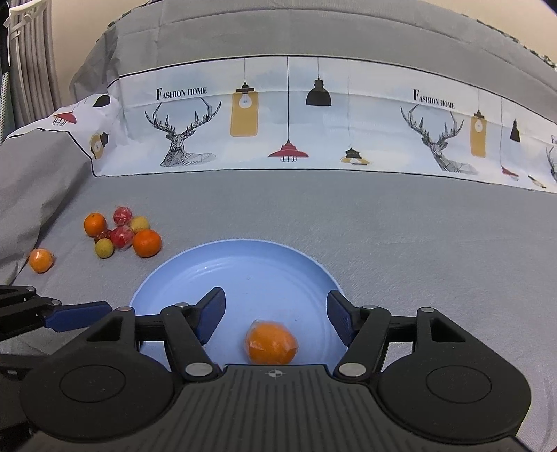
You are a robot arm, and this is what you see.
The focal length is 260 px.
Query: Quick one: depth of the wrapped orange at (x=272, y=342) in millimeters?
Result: 177 mm
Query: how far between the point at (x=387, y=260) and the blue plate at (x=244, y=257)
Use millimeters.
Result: 163 mm
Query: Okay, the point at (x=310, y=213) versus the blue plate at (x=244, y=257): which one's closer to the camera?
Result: The blue plate at (x=244, y=257)
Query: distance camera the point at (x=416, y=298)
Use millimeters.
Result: 237 mm
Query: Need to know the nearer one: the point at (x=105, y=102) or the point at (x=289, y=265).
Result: The point at (x=289, y=265)
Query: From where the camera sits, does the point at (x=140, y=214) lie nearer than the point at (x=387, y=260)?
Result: Nope
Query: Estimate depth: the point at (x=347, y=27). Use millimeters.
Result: 441 mm
